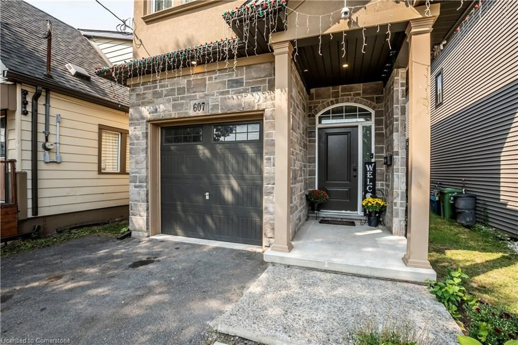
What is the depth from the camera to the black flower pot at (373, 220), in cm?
451.2
